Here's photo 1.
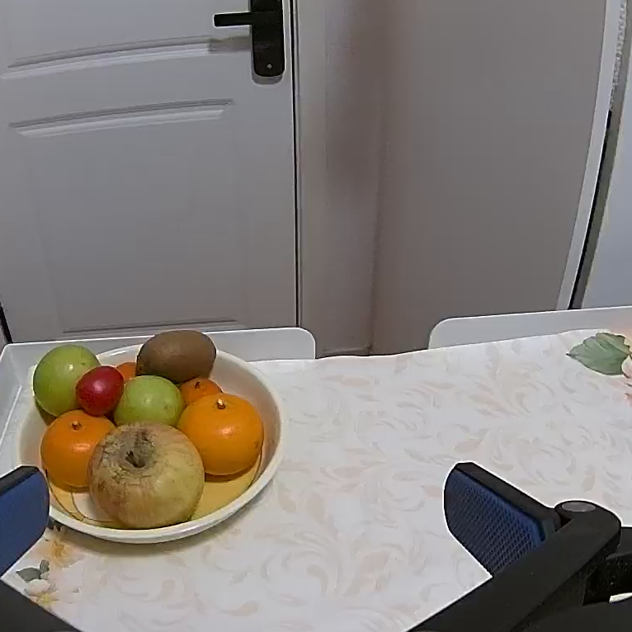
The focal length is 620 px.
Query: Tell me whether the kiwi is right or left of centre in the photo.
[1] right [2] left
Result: 2
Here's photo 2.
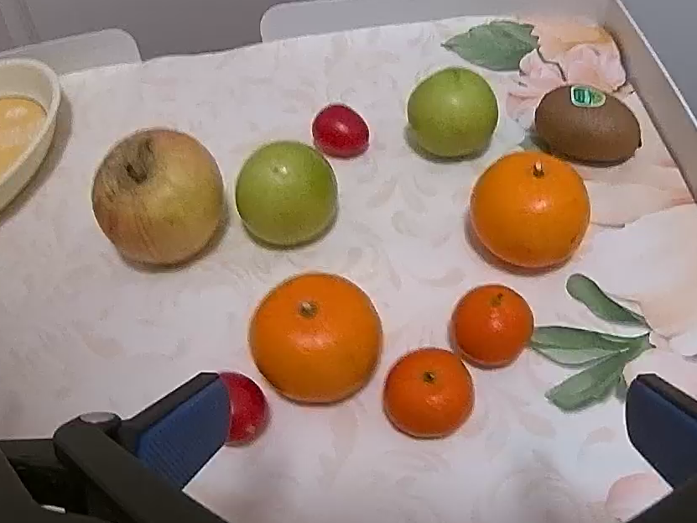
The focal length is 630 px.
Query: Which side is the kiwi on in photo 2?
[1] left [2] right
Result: 2
